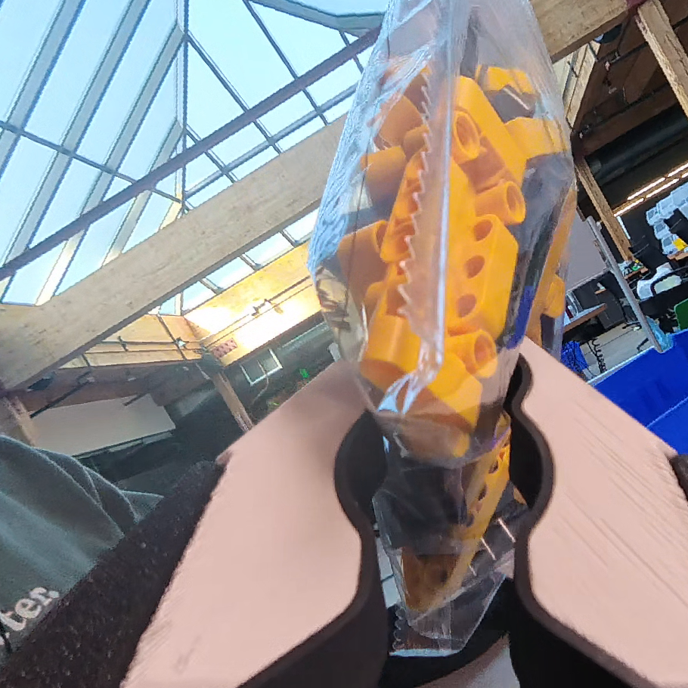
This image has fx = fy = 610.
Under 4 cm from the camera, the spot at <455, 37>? No.
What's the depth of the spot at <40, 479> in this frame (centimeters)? Approximately 42.3 cm.
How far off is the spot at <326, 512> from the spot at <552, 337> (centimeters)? About 8.3 cm.
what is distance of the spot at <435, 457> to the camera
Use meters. 0.103 m.
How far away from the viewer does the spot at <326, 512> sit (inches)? It's 3.3 in away.
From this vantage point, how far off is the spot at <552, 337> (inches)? It's 5.6 in away.
